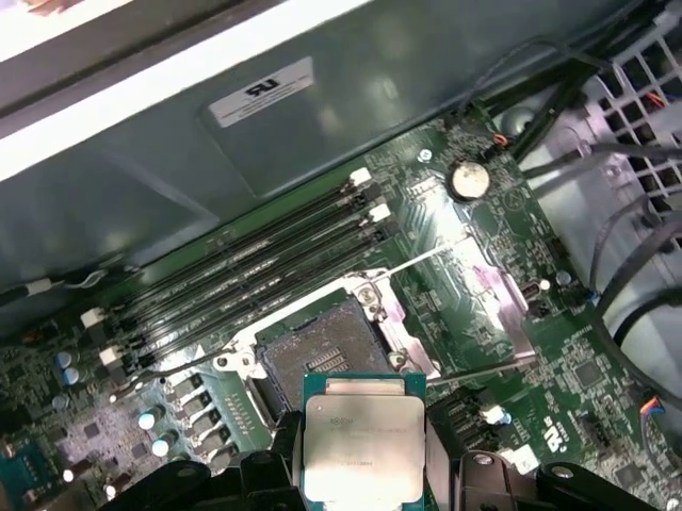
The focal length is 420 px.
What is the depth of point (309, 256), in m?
0.222
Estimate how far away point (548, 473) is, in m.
0.104
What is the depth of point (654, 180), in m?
0.232
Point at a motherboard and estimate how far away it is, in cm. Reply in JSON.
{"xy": [418, 260], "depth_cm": 22.7}
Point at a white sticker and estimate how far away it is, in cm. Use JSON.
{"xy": [263, 93], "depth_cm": 11.6}
